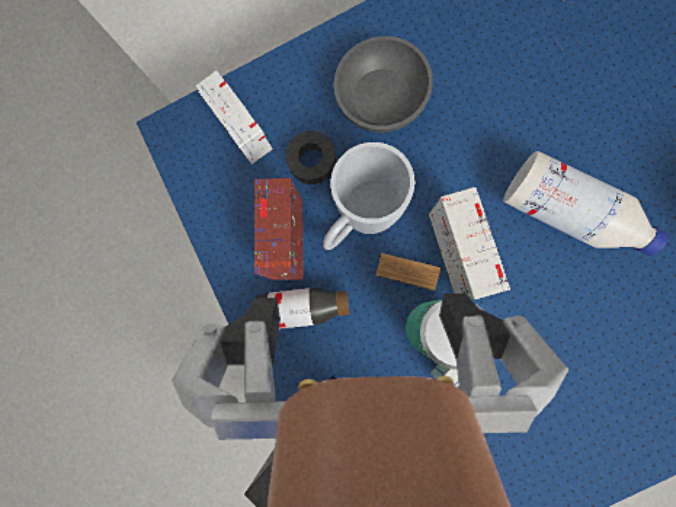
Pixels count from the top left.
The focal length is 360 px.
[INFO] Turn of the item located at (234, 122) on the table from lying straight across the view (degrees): 54°
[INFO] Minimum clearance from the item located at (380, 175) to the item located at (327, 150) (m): 0.03 metres
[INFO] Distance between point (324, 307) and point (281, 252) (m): 0.08 metres
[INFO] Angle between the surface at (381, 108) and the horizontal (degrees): 0°
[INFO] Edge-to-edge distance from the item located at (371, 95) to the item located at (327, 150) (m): 0.03 metres
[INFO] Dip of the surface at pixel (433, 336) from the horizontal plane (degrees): 1°
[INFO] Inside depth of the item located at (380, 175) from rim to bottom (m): 0.08 metres
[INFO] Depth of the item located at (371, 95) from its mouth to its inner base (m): 0.03 metres
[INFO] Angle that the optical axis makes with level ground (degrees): 80°
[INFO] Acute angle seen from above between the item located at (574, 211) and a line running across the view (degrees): 29°
